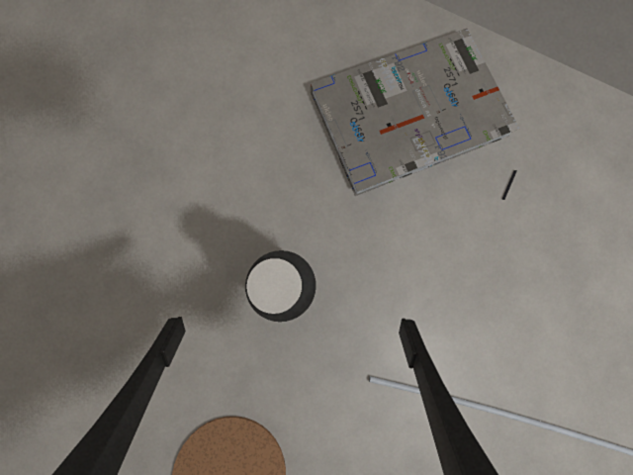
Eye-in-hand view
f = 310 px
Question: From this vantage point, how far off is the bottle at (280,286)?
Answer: roughly 17.4 cm

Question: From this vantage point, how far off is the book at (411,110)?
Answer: roughly 33.2 cm

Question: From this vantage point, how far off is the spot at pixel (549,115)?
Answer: roughly 35.5 cm

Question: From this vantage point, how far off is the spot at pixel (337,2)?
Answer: roughly 36.8 cm

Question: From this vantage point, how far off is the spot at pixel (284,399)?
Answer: roughly 30.2 cm

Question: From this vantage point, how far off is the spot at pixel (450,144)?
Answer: roughly 32.7 cm

